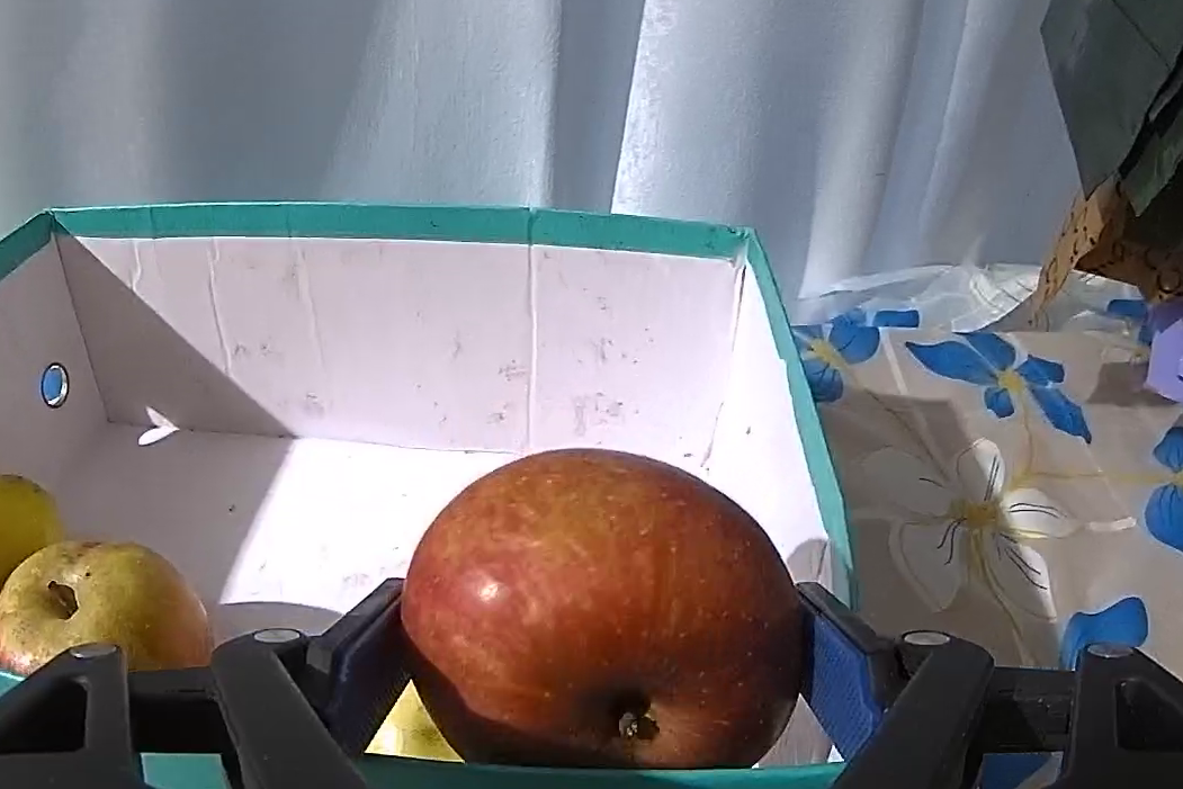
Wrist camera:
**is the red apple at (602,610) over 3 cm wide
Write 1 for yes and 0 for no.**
1

